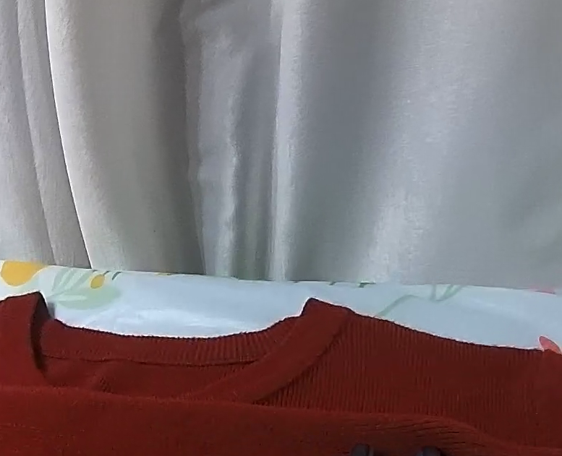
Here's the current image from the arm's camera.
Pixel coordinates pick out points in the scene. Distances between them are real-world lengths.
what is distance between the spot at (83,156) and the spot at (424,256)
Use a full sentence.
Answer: The actual distance between the spot at (83,156) and the spot at (424,256) is close to 230 mm.
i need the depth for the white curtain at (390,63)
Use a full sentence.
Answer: The distance from the camera to the white curtain at (390,63) is 292 mm.
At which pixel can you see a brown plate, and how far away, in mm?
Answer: I can't tell, because I don't see any brown plate.
